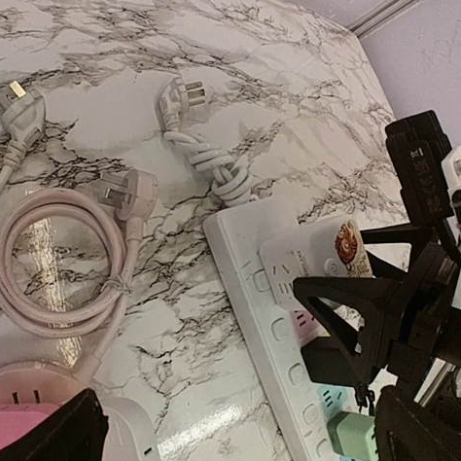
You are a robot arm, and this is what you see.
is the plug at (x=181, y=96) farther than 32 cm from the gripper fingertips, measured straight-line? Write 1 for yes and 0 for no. 0
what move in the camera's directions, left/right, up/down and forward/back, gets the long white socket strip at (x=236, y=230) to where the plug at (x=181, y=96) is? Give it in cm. 4.8 cm to the left, 11.7 cm up, 1.5 cm forward.
